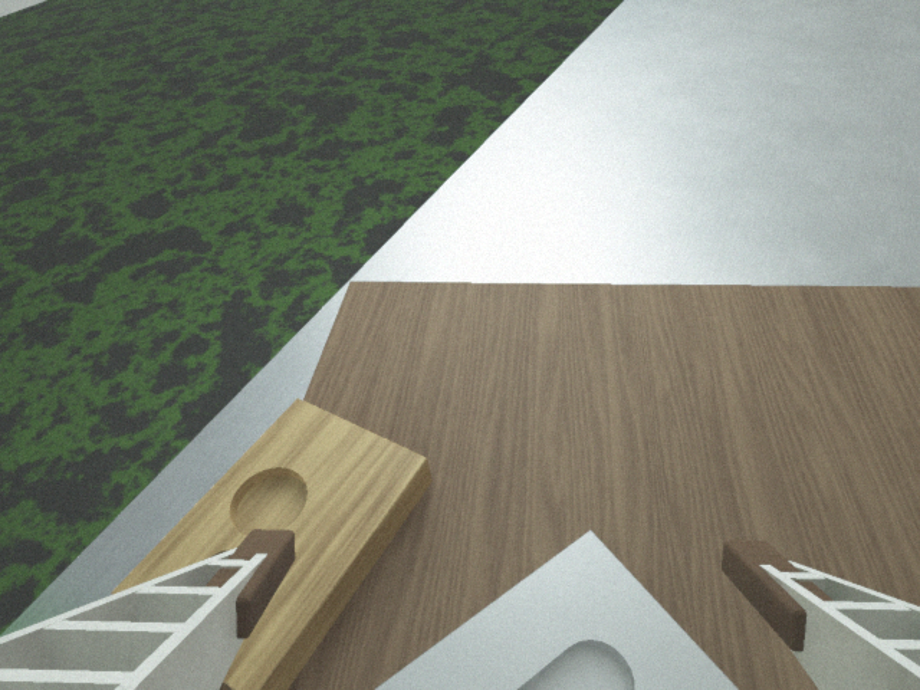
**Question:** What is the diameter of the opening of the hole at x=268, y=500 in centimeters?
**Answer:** 3.9 centimeters.

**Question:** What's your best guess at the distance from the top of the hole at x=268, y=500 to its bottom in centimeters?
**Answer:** 0.8 centimeters.

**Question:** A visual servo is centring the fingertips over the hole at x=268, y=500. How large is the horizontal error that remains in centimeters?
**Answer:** 15.6 centimeters.

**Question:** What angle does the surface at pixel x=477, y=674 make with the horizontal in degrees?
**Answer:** 0°.

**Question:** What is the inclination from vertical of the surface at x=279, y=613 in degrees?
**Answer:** 90°.

